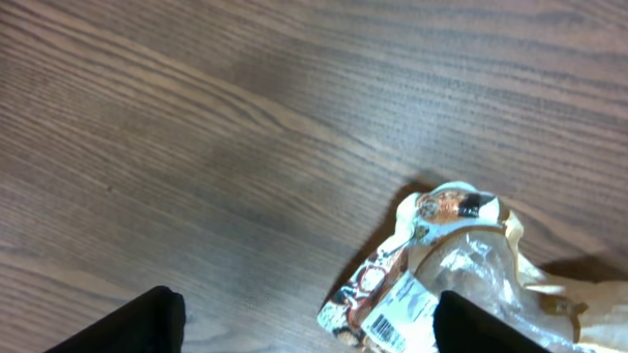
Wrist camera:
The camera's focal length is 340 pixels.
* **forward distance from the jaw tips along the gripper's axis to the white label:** 0.087 m
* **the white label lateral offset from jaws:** Right: 0.061 m
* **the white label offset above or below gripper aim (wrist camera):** Down: 0.106 m
